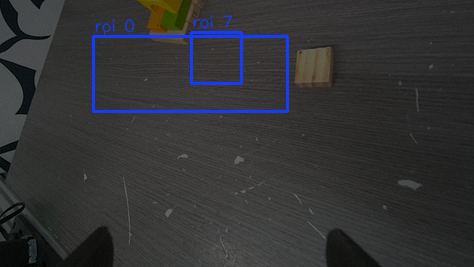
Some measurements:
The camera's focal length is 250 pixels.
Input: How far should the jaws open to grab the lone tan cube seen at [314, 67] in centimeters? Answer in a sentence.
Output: I'd put it at 3.0 cm.
